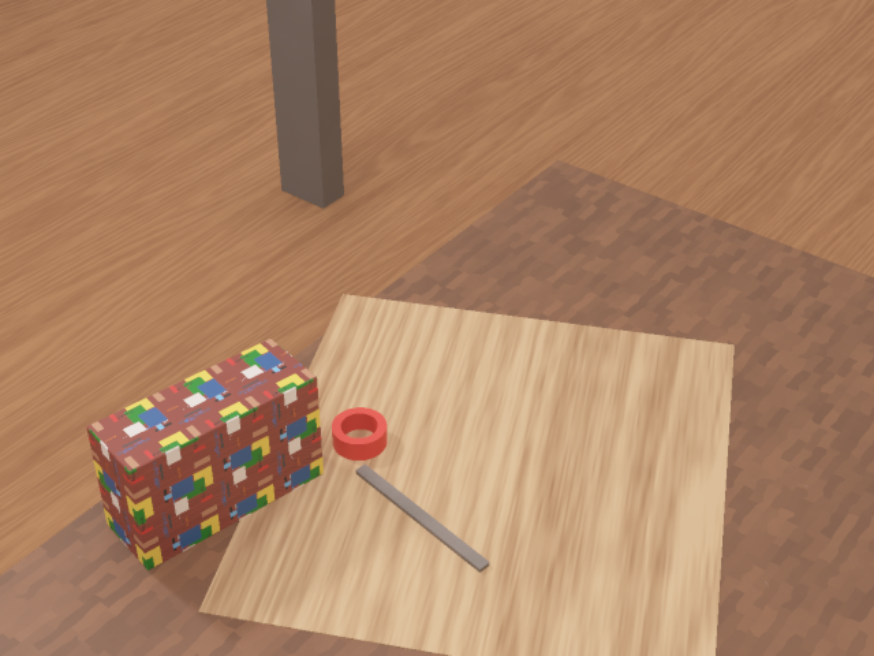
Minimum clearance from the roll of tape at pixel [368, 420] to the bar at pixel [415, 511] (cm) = 1
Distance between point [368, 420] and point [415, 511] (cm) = 11
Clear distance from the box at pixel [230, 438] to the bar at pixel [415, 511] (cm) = 3
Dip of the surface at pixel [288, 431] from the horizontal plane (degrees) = 90
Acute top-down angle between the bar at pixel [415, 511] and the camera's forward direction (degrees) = 43
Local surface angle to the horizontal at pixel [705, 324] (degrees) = 0
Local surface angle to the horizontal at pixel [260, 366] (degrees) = 0
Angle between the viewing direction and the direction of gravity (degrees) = 52
